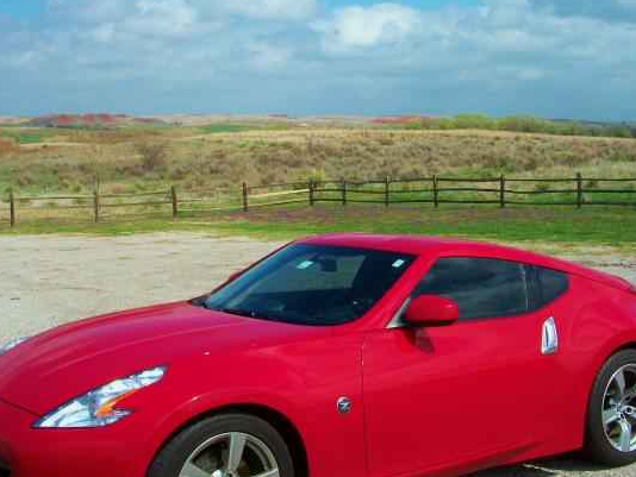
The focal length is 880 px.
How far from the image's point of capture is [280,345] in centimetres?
413

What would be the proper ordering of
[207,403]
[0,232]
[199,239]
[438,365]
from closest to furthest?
[207,403]
[438,365]
[199,239]
[0,232]

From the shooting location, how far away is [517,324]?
4846mm

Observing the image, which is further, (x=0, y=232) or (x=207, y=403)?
(x=0, y=232)

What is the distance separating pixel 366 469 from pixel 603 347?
1.72 metres

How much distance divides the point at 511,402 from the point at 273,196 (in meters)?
31.8

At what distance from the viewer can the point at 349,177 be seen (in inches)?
2190

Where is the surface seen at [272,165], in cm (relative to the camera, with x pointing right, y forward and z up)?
(-334, 6429, 530)

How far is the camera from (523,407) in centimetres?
476

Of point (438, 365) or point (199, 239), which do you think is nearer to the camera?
point (438, 365)

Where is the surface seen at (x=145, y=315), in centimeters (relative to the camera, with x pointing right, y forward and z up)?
(-96, 496, -43)

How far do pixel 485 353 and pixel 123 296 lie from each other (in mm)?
8423

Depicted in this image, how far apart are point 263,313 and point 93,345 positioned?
0.92 metres

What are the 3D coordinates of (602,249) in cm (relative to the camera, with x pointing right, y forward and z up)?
(582, 1811, -22)

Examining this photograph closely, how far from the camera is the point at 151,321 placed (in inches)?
187

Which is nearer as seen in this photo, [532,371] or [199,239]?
[532,371]

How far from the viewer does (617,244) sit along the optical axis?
1896 cm

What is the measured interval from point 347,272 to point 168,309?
1.07 m

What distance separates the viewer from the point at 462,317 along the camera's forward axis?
471 cm

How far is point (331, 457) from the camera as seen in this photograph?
13.4 ft

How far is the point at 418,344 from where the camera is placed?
174 inches

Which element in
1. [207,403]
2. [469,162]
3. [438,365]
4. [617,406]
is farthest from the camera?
[469,162]

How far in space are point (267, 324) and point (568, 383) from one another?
1745mm
